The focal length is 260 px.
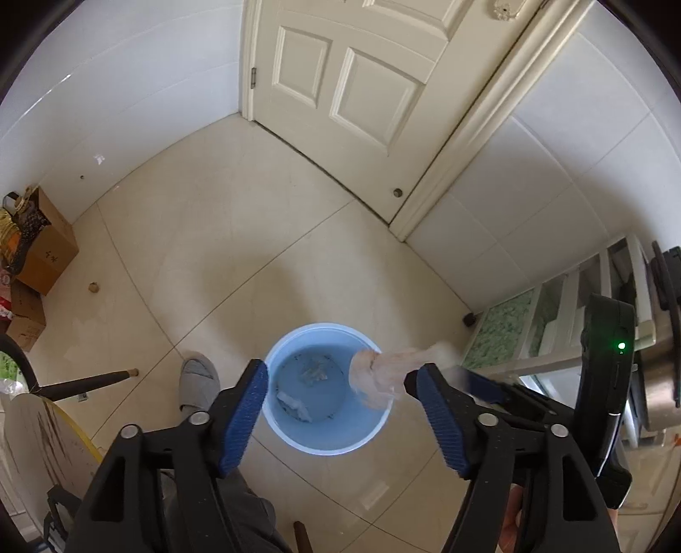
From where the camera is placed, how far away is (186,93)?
0.541 metres

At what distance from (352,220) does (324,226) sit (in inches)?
3.61

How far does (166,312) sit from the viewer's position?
0.576 meters

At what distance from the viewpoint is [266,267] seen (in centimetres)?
67.8

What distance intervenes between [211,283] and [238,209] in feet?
0.757

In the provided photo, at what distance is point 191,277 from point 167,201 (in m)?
0.273

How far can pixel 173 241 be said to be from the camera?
24.86 inches

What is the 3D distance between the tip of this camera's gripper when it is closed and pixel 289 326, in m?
0.538

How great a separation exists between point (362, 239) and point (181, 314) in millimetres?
546

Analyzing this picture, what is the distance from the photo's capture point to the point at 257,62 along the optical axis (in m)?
0.596

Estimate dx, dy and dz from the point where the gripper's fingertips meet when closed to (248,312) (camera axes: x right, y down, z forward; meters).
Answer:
(-0.222, 0.039, 0.503)

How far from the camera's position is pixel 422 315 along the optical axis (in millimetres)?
751

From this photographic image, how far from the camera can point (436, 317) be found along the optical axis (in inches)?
29.94

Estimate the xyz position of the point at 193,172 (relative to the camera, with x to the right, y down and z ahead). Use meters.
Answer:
(-0.460, -0.350, 0.706)

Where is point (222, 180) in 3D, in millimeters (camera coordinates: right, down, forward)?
(-357, -317, 722)

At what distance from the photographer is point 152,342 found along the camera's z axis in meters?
0.543

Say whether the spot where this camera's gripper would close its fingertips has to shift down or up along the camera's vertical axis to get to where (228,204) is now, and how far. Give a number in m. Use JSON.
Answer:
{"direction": "up", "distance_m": 0.261}

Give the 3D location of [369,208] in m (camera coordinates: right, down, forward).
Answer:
(0.099, -0.239, 0.825)

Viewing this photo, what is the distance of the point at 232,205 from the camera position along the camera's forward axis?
2.315 feet

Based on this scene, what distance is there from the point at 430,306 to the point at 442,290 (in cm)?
7.4

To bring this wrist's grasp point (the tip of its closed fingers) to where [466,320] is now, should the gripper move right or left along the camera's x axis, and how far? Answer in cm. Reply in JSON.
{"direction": "right", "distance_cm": 41.2}

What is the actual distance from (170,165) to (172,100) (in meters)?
0.233
